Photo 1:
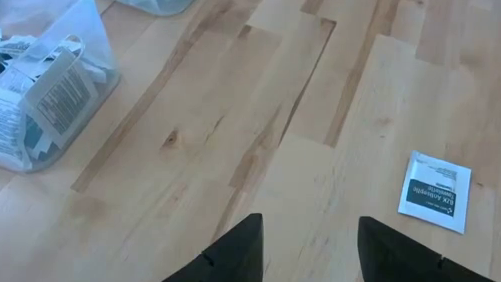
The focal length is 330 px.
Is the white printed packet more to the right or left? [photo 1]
Right
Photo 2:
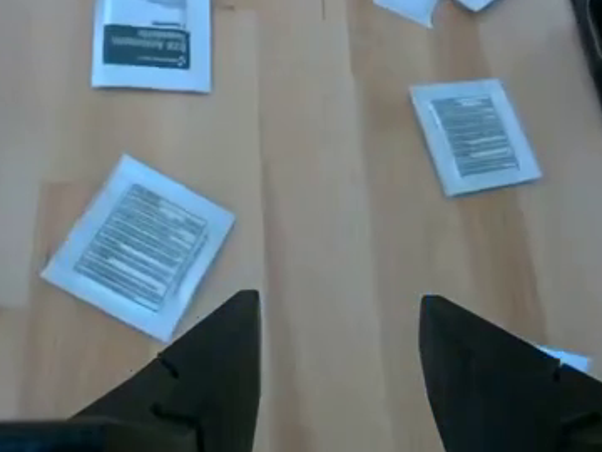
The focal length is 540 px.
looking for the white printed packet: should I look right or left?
Left
